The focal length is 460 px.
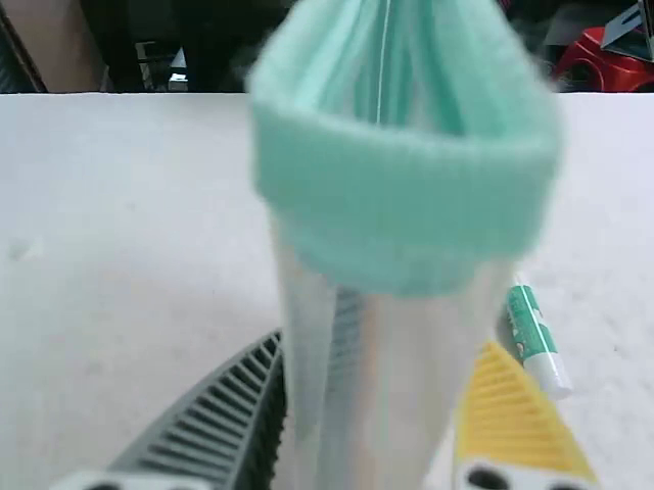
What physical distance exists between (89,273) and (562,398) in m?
0.288

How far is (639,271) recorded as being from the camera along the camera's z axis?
331 millimetres

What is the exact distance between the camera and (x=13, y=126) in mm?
391

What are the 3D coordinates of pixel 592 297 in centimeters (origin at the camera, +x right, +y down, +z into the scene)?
(17.8, 3.3, 31.0)

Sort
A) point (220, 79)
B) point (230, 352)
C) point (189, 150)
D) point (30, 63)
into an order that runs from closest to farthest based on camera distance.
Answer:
point (230, 352) → point (189, 150) → point (220, 79) → point (30, 63)

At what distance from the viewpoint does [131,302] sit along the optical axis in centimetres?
27.8

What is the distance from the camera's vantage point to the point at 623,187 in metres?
0.398

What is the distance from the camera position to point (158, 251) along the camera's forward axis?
0.308 meters

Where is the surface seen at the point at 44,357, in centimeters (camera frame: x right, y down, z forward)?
(-15.2, 5.9, 24.9)

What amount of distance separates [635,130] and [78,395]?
1.737 ft

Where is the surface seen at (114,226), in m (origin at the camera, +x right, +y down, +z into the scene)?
(-0.146, -0.015, 0.321)

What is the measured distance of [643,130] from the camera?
0.465m

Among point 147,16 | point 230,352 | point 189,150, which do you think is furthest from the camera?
point 147,16

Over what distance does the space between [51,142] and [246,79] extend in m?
0.320

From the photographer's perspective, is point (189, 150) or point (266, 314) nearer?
point (266, 314)

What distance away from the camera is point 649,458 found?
237 mm

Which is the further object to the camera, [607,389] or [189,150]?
[189,150]

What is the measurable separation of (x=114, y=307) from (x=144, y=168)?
135mm

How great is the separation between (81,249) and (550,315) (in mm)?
307

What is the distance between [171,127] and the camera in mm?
408

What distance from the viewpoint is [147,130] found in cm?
40.2

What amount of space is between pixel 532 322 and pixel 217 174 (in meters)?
0.252

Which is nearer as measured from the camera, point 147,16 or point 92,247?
point 92,247
